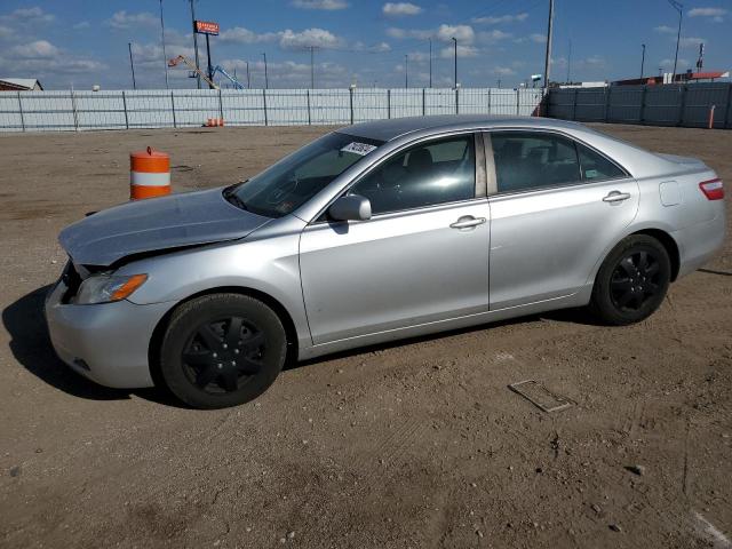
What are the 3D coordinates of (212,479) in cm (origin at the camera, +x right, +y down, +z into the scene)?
(-74, 99, 299)

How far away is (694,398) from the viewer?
362 centimetres

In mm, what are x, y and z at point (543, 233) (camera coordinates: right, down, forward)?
(1200, -274, 4191)

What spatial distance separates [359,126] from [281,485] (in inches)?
111

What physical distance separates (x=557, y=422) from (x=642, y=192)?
201cm

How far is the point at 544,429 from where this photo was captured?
132 inches

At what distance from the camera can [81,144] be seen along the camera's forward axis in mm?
26688

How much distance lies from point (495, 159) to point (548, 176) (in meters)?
0.43

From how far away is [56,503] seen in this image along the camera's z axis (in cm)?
282

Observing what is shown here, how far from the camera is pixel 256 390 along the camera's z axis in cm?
366

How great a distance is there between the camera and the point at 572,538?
8.32 feet

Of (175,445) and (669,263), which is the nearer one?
(175,445)

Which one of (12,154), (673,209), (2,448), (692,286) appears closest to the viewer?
(2,448)

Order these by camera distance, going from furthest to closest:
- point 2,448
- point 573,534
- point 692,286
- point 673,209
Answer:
point 692,286, point 673,209, point 2,448, point 573,534

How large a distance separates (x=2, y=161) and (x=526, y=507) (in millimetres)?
20419

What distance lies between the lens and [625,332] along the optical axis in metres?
4.62

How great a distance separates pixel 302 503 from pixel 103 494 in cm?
94

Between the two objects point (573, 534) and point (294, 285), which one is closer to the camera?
point (573, 534)

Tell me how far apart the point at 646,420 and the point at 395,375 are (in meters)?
1.49

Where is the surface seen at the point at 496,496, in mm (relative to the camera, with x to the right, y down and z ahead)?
(591, 1003, 2801)

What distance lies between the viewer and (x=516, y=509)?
2713 mm

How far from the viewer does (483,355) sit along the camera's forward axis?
170 inches
